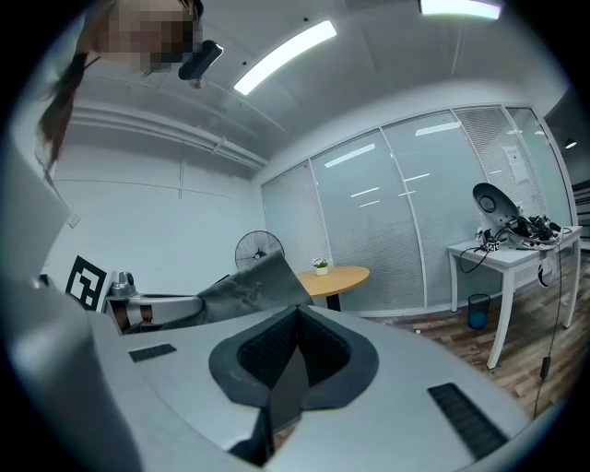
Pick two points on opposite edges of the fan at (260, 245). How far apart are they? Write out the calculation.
Real span ≈ 72.6 cm
Edge pixels: (235, 254), (277, 240)
Span in pixels = sqrt((277 - 235)^2 + (254 - 240)^2) = 44 px
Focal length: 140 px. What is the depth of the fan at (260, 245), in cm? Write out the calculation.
Depth = focal length * real span / span in pixels = 140 * 72.6 / 44 = 231.0 cm
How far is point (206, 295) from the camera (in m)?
0.181
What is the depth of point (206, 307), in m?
0.175
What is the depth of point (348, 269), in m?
1.393
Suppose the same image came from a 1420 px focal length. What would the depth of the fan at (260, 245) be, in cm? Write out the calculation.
Depth = focal length * real span / span in pixels = 1420 * 72.6 / 44 = 2343.0 cm
